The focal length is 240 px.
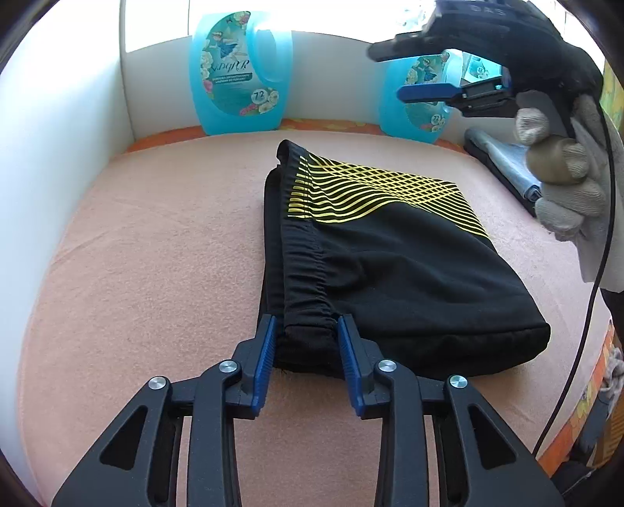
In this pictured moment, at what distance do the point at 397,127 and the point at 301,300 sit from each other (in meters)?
0.42

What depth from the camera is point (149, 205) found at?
21.4 cm

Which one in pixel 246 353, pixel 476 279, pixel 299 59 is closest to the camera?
pixel 246 353

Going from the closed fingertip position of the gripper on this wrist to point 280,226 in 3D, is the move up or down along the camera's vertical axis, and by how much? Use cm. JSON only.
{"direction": "up", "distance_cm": 5.9}

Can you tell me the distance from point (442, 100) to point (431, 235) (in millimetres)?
127

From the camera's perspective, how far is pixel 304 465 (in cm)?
9.8

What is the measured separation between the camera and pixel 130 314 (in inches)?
5.50

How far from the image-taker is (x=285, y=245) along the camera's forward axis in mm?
160

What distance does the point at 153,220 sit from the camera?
20.1cm

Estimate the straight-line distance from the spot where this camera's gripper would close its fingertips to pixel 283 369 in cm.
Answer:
3.4

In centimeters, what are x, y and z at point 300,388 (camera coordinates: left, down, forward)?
(0.4, 7.6, 12.9)

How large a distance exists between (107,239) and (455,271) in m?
0.33

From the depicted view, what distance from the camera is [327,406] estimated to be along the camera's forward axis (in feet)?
0.40

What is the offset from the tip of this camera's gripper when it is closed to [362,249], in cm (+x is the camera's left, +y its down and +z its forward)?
(-4.2, -4.3, 4.7)

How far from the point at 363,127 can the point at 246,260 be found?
380 millimetres

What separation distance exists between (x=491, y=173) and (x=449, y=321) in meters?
0.48

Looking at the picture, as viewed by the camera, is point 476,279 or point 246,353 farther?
point 476,279

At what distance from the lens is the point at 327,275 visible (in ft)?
0.50

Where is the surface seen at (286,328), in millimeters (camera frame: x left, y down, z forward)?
(11, 35, 119)

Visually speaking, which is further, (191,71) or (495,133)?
(495,133)

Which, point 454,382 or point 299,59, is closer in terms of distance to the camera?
point 454,382

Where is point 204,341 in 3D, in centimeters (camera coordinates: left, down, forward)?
(6.7, 5.2, 13.9)

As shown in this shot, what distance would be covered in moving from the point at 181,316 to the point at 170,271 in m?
0.04

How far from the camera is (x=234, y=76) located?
0.27 meters

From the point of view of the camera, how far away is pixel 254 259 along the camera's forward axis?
0.18m

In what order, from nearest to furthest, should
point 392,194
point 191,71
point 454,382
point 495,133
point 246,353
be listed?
point 454,382
point 246,353
point 392,194
point 191,71
point 495,133

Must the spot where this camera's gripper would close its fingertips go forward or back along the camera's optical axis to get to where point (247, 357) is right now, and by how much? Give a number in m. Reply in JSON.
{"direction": "back", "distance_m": 0.047}
